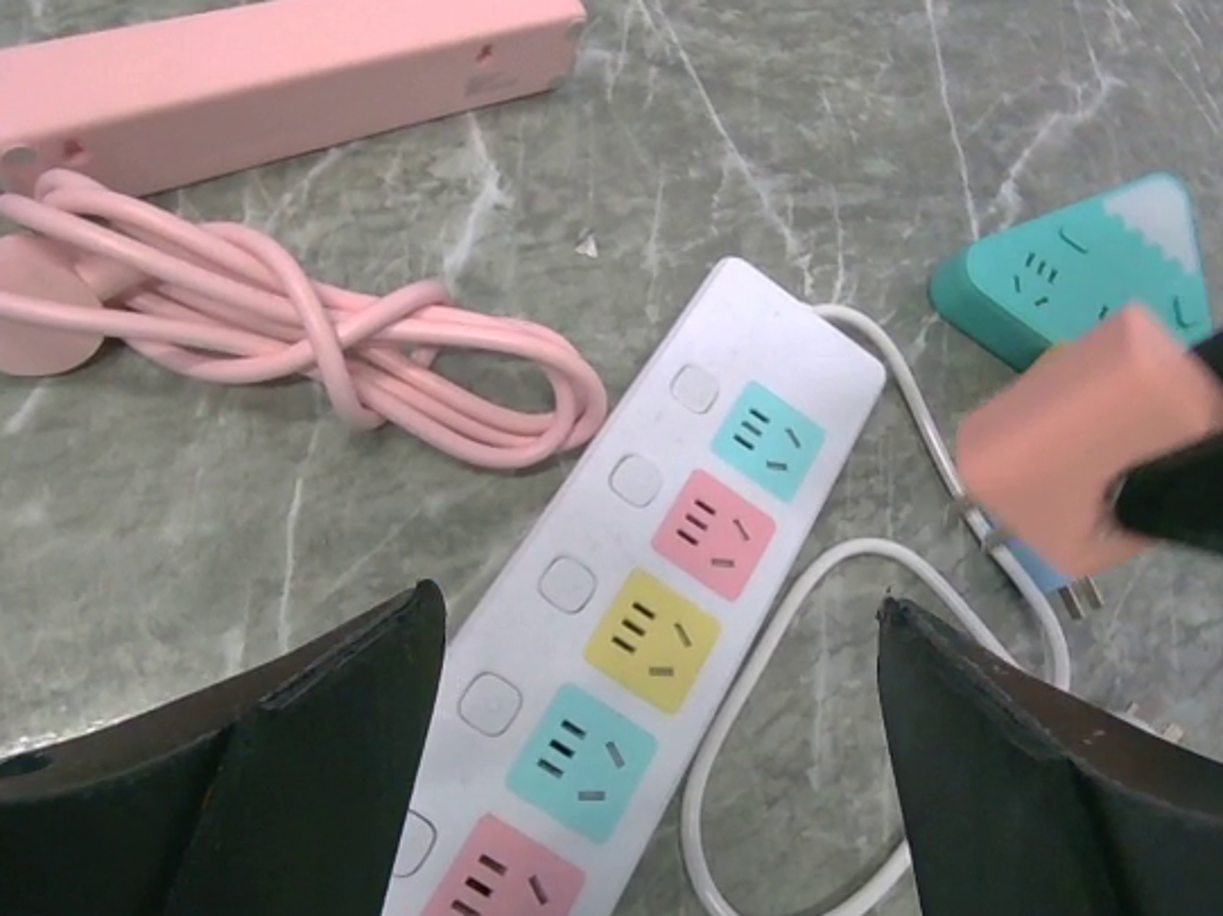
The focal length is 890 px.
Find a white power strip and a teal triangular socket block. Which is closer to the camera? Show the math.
White power strip: pixel (593, 666), depth ≈ 26.2 cm
Teal triangular socket block: pixel (1036, 286), depth ≈ 38.2 cm
Compare the depths: 26.2 < 38.2
Closer: white power strip
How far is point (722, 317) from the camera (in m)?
0.319
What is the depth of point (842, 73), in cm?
43.0
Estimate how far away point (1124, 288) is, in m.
0.395
